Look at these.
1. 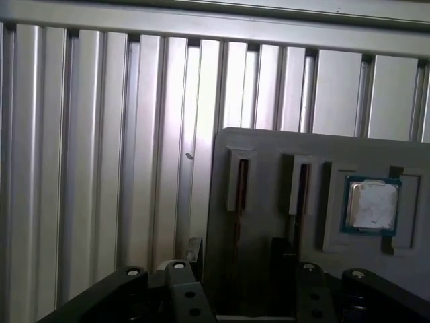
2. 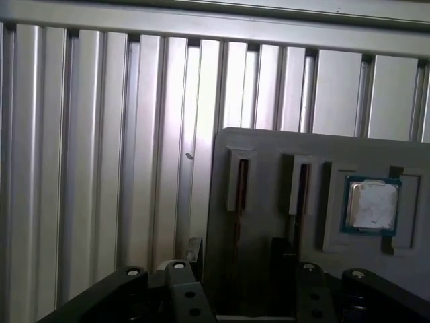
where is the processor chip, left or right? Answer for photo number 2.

Right

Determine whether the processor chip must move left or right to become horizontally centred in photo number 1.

Left

